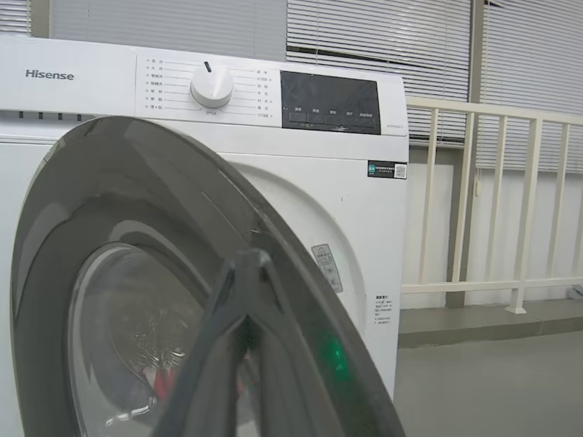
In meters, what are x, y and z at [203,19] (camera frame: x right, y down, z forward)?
(-0.313, -0.712, 1.167)

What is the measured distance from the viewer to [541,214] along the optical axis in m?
1.578

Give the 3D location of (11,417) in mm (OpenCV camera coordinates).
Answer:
(-338, 243, 385)

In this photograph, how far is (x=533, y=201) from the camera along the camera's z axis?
1.506 meters

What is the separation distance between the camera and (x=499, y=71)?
4.969 feet

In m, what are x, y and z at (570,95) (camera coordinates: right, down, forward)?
(1.263, -0.561, 1.620)

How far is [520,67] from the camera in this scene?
1.541 meters

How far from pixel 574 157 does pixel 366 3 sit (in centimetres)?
110.7

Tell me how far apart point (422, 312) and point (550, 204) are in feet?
2.371

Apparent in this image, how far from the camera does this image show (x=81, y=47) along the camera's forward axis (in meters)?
0.380

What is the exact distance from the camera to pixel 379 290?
0.524 meters

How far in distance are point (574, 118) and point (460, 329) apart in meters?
0.969

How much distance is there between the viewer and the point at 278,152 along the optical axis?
0.455m

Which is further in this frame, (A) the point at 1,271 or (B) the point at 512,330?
(B) the point at 512,330

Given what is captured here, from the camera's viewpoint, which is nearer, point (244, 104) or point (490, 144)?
point (244, 104)

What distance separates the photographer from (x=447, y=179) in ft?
4.901

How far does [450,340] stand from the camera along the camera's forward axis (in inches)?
58.47

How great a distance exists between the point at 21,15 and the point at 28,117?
3.311 feet

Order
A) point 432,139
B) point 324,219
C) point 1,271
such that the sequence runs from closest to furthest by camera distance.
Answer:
point 1,271, point 324,219, point 432,139

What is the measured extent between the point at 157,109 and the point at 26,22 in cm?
104.5

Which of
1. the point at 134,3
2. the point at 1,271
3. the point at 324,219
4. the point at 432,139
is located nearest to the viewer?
the point at 1,271

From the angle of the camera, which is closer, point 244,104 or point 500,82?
point 244,104

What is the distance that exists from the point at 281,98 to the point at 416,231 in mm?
1195
